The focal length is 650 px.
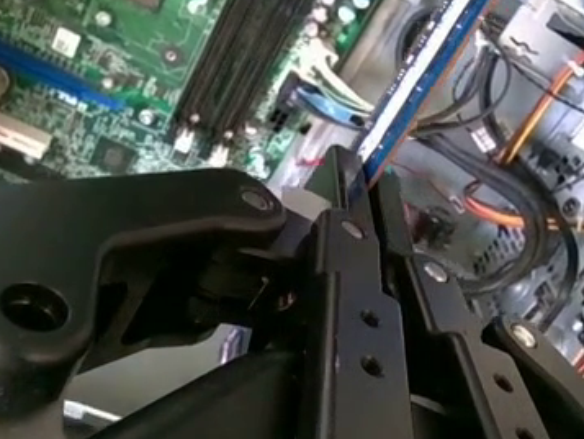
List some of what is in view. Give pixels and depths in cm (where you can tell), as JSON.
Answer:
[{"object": "ram", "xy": [437, 56], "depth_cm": 14.8}, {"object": "cables", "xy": [522, 200]}, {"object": "motherboard", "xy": [15, 5], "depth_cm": 33.4}]

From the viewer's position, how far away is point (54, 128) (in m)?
0.369

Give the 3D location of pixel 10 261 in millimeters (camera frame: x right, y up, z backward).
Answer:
(-32, -5, -74)

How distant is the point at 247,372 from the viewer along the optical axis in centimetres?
8.1

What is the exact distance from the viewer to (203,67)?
0.345m

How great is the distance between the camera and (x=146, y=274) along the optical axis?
0.305 ft

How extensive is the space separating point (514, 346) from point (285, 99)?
0.264 meters

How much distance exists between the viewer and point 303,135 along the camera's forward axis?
1.251 ft

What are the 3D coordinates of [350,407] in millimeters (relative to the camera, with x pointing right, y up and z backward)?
(7, -21, -72)

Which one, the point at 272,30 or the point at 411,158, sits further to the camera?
the point at 411,158

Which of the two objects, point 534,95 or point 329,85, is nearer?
point 329,85

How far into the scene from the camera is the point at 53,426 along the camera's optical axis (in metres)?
0.069

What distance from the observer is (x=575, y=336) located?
310 mm

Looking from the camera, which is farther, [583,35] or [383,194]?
[583,35]

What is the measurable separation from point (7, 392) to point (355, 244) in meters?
0.064

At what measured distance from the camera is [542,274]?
1.167 feet

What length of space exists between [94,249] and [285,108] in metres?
0.285

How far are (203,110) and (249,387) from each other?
0.965ft
